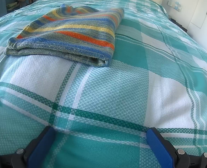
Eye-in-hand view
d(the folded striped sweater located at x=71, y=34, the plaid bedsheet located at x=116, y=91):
10.1 centimeters
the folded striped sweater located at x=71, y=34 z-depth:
13.6 centimeters
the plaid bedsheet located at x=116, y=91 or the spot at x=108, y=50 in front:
the plaid bedsheet located at x=116, y=91
